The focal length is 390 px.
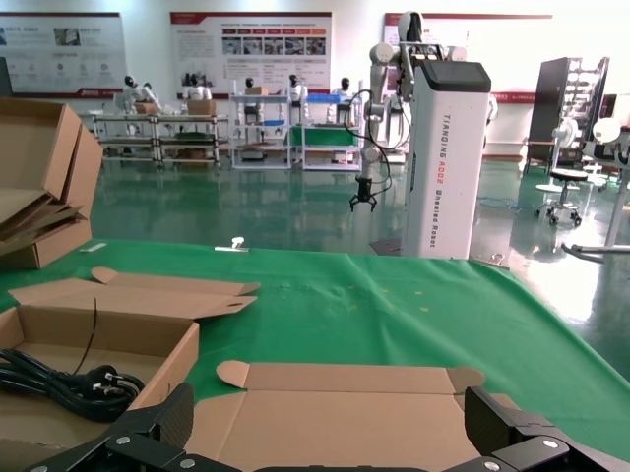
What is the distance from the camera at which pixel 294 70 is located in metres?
5.721

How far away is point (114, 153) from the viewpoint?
5.832 m

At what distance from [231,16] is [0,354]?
6259 millimetres

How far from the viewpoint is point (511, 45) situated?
5.139m

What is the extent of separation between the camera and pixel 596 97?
4.543m

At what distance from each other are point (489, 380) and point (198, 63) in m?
6.349

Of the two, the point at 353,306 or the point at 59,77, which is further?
the point at 59,77

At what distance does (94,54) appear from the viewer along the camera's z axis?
573.0 centimetres

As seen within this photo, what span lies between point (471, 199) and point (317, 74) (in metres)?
4.759

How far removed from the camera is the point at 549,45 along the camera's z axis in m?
5.071

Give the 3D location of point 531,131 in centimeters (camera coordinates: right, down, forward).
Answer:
(292.2, -145.4, 521.5)

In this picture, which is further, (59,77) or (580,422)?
(59,77)

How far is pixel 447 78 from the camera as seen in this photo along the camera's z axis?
1.454 metres

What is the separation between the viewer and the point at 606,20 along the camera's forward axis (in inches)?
192.35

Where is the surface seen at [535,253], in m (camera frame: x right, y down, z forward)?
(1.586, 0.113, 2.771)

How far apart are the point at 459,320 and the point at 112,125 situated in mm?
6314

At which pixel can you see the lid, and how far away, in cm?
(346, 413), 39.8 cm

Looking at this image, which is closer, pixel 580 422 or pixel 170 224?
pixel 580 422
